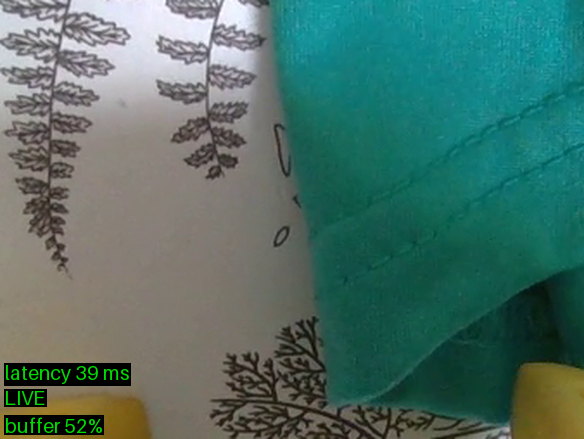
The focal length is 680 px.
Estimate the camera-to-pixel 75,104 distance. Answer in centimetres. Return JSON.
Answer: {"estimate_cm": 8.1}
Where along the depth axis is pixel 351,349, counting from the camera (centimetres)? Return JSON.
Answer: {"estimate_cm": 8.7}
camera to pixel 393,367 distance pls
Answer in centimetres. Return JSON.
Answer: {"estimate_cm": 8.7}
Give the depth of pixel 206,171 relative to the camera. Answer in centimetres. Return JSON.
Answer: {"estimate_cm": 8.7}
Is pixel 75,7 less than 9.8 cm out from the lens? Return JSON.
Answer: {"estimate": true}
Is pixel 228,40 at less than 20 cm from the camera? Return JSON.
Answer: {"estimate": true}
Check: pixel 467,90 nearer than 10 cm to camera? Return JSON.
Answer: {"estimate": true}
